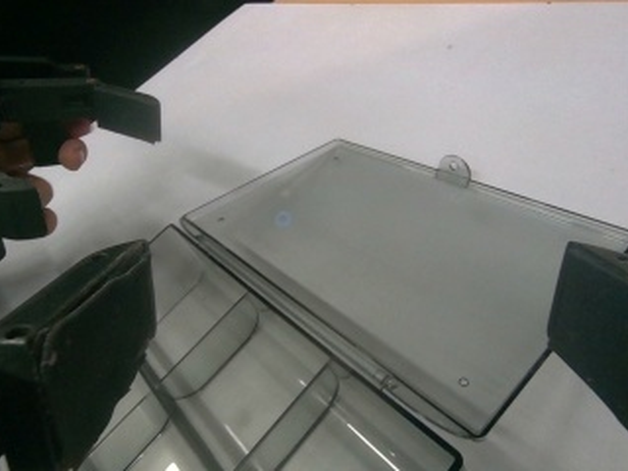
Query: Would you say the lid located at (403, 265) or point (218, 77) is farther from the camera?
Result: point (218, 77)
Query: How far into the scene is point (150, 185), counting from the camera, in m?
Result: 0.359 m
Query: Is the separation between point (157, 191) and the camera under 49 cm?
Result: yes
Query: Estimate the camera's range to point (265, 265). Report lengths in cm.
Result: 24.9 cm
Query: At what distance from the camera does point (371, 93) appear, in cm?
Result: 32.5 cm
